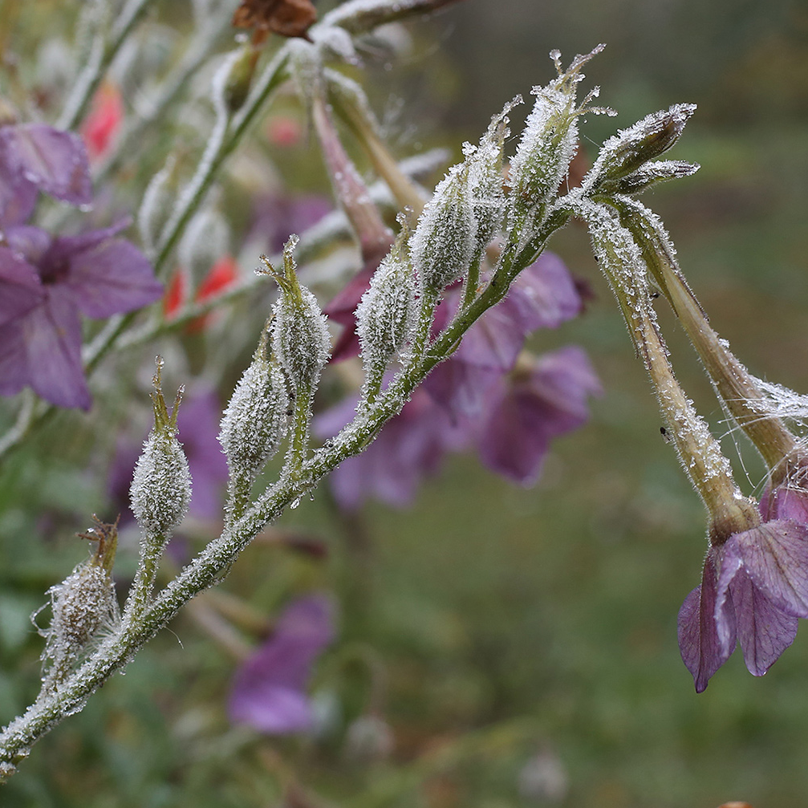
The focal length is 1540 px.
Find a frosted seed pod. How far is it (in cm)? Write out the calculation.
Pixel: (80, 608)
Edge pixels: (46, 693), (114, 523)
Span in the image = sqrt((114 - 46)^2 + (693 - 523)^2) = 183 px
True span ≈ 2.1 cm
Depth = focal length * true span / span in the image = 1540 * 2.1 / 183 = 17.7 cm
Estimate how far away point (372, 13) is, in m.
0.230
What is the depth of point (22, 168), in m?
0.227
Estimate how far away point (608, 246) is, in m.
0.181
